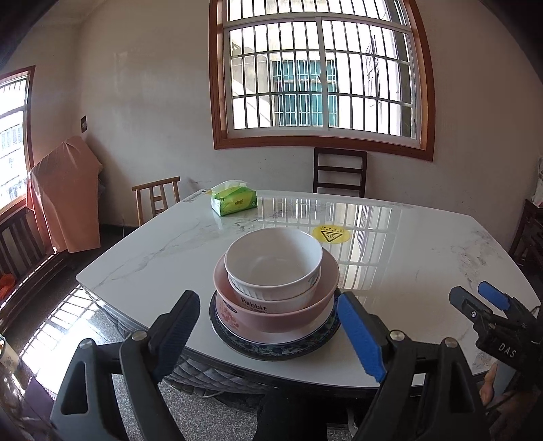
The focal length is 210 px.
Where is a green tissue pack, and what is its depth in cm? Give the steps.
Position in the image: (230, 196)
Opposite edges: (211, 202), (254, 190)
Size in pixels = sqrt((254 - 211)^2 + (202 - 190)^2) = 45 px
True size: about 14.0 cm
Depth = focal length * true size / size in pixels = 210 * 14.0 / 45 = 65.3 cm
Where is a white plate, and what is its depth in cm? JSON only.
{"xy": [253, 336], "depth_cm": 21.7}
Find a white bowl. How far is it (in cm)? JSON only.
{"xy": [270, 264], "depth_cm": 25.9}
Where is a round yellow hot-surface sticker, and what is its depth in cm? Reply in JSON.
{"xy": [325, 233], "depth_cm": 50.6}
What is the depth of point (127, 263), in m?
0.421
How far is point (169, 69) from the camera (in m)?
1.079
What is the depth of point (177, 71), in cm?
108.3
